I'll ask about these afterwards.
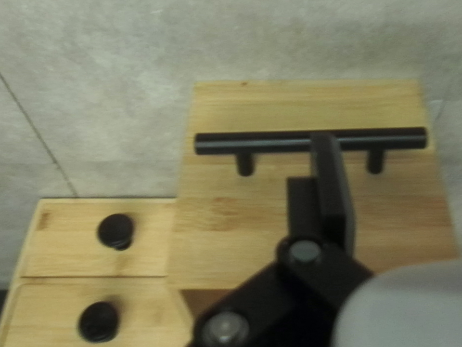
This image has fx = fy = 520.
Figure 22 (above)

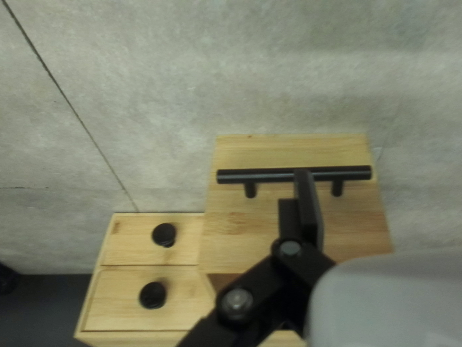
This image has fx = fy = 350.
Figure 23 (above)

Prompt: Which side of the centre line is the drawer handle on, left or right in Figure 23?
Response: left

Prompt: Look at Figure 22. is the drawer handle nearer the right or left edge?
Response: left

